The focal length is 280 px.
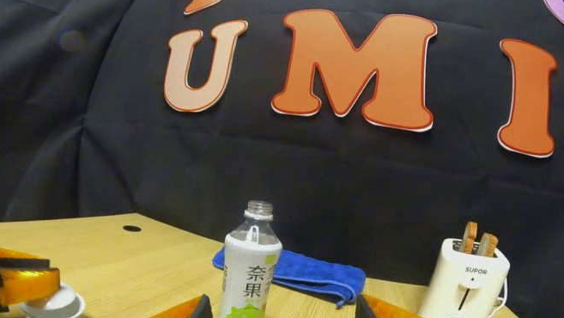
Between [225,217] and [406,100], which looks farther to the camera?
[225,217]

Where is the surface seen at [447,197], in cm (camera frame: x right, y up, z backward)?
(31.8, -7.6, -45.3)

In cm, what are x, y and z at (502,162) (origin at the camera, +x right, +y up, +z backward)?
(42.6, 0.5, -40.5)

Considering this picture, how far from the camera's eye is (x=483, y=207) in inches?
16.52

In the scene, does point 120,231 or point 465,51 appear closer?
point 465,51

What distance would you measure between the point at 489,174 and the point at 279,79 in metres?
0.495

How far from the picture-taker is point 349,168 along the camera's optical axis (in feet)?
1.740

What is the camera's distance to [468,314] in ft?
0.856

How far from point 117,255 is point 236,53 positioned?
1.943 feet

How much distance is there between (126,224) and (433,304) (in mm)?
730

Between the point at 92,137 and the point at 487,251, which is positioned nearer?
the point at 487,251

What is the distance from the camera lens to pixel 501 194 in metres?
0.403

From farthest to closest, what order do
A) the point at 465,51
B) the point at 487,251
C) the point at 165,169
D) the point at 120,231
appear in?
the point at 165,169
the point at 120,231
the point at 465,51
the point at 487,251

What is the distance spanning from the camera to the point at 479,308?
256mm

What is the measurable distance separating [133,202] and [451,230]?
863 mm

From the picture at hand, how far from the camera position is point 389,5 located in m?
0.510

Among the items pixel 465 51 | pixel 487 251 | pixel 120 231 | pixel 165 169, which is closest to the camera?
pixel 487 251

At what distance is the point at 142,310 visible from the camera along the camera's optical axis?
28.9 cm

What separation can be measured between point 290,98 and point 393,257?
435 millimetres

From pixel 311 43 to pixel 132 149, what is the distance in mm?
613

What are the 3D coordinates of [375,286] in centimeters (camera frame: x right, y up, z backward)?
(19.4, -29.3, -48.2)

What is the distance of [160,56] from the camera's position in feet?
2.466

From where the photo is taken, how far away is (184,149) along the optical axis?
69.4cm
